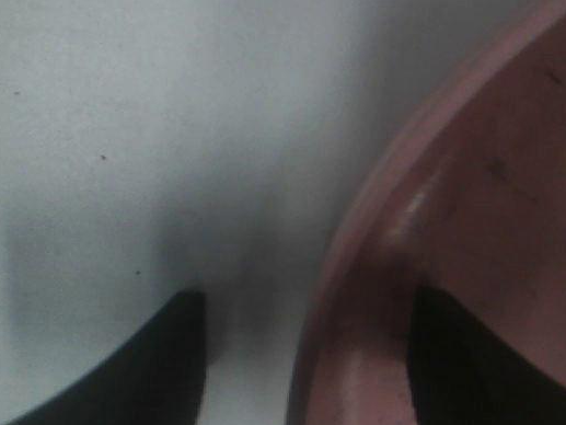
the spot at (x=353, y=107) depth (from camera) ... 0.096 metres
the spot at (x=29, y=119) depth (from camera) ... 0.094 metres
the spot at (x=463, y=160) depth (from camera) ... 0.095 metres
the spot at (x=199, y=93) depth (from camera) ... 0.093 metres
the spot at (x=325, y=405) depth (from camera) ... 0.111 metres
the spot at (x=492, y=7) depth (from camera) ... 0.096 metres
